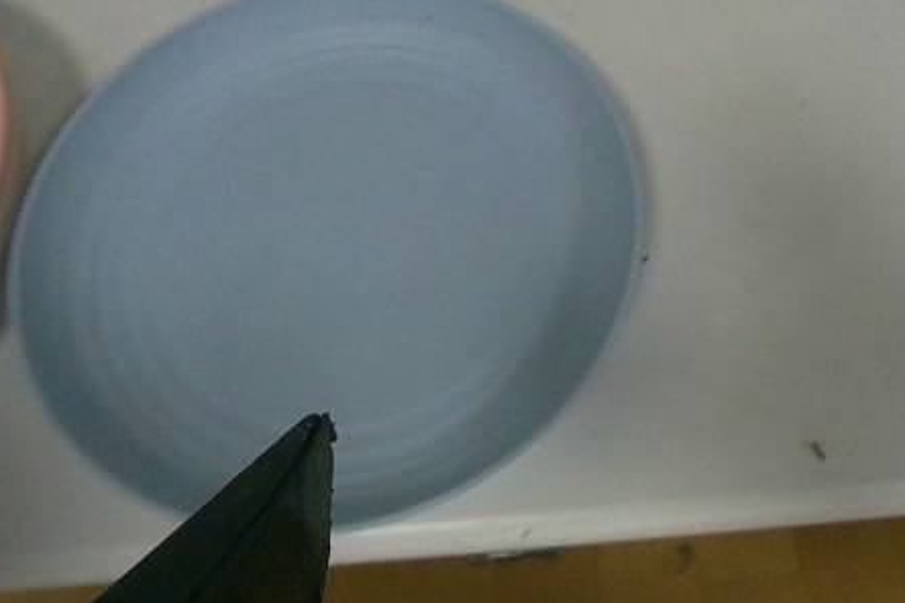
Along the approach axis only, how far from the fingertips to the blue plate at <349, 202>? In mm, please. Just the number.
208

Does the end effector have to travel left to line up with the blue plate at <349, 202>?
yep

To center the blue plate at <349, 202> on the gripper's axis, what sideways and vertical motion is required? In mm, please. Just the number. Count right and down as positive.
-94, 78

